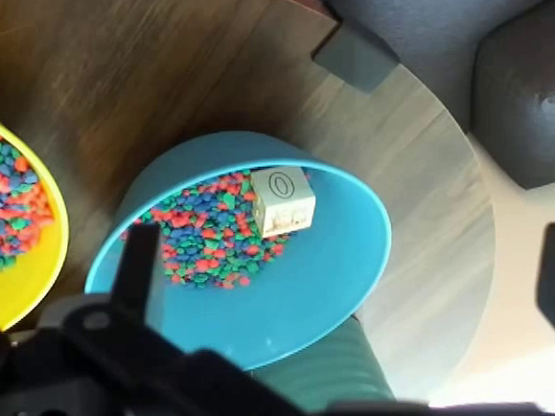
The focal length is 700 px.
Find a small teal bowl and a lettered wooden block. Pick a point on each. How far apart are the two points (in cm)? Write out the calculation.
Small teal bowl: at (255, 322), depth ≈ 45.5 cm
Lettered wooden block: at (285, 202), depth ≈ 39.5 cm
Offset across the image ≈ 8.3 cm
Depth offset = 45.5 − 39.5 = 6.0 cm
Distance = √(offset across the image² + depth offset²) = √(8.3² + 6.0²) = 10.2 cm
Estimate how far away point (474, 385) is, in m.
1.234
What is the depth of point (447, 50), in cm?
126.2
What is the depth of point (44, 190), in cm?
32.4
